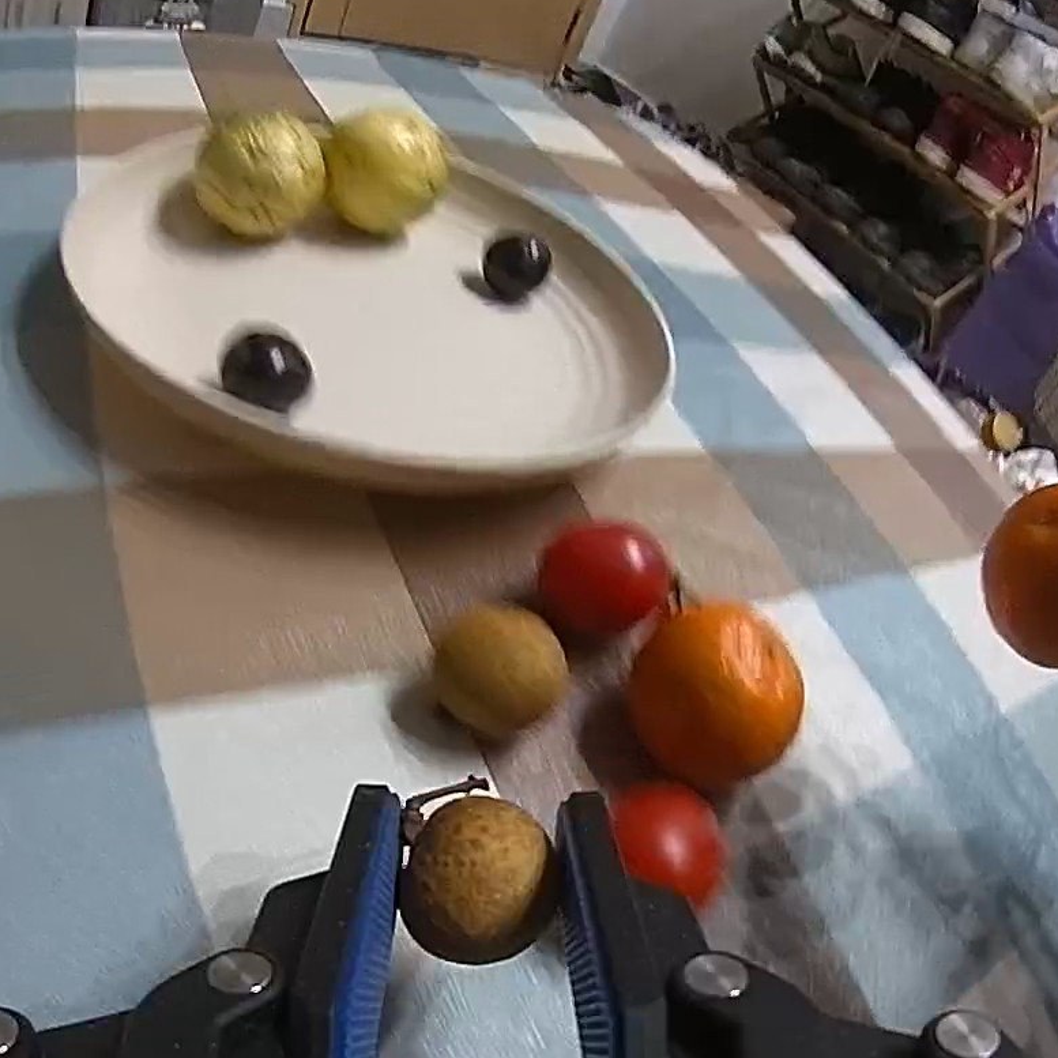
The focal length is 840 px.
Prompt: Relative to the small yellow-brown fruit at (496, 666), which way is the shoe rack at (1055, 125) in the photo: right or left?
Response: right

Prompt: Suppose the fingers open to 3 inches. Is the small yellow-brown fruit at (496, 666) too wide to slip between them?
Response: no

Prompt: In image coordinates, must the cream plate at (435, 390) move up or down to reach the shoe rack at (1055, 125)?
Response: up

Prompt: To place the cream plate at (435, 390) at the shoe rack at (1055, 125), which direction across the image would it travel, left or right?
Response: right

